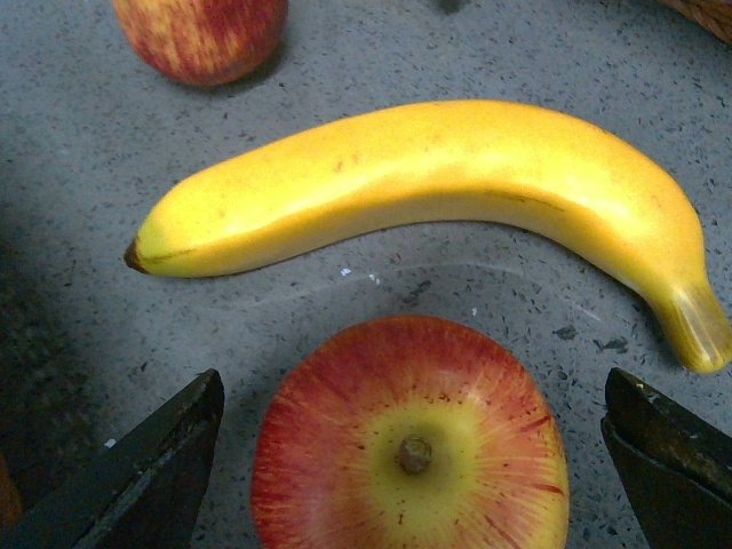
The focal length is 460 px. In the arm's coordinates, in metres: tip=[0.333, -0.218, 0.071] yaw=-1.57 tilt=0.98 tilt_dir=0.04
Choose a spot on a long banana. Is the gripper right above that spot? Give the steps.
Long banana: pixel (435, 172)
Spot straight below the gripper: (405, 377)
Gap right in the picture ≈ 0.012 m
Gap up in the picture ≈ 0.069 m
Picture right, in the arm's axes = (cos(yaw), sin(yaw)) = (cos(-1.57), sin(-1.57)) = (0.001, -1.000)
Picture up, in the arm's axes = (-sin(yaw), cos(yaw)) = (1.000, 0.001)
Move = gap right · picture right + gap up · picture up = 0.012 · (0.001, -1.000) + 0.069 · (1.000, 0.001) = (0.069, -0.012) m
Goal = tip + move = (0.333, -0.218) + (0.069, -0.012) = (0.402, -0.230) m
Distance to move = √(0.069² + (-0.012)²) = 0.070 m
Lined up (within 0.02 m)? 0.070 ≥ 0.02, so no
